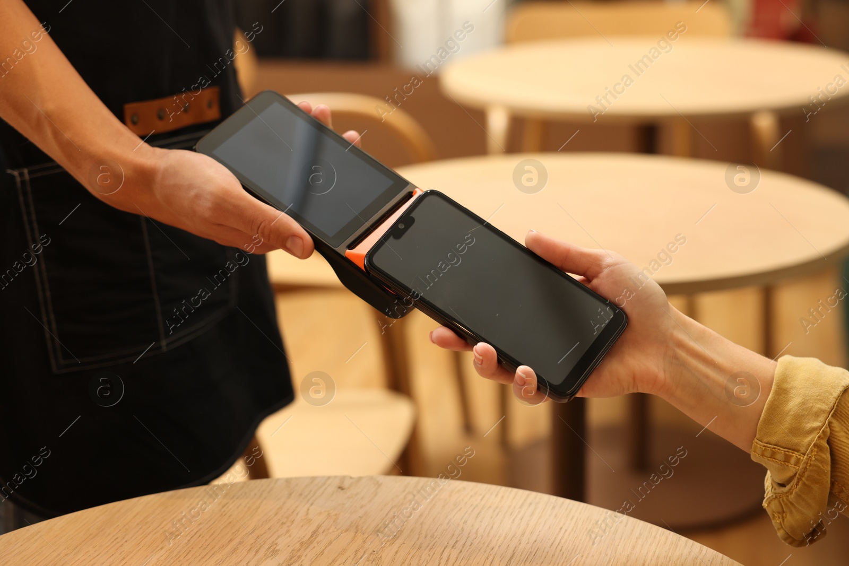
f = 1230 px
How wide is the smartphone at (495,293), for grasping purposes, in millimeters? approximately 61 mm
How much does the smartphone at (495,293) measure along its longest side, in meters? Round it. approximately 0.14 m
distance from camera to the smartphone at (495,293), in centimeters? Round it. approximately 70 cm
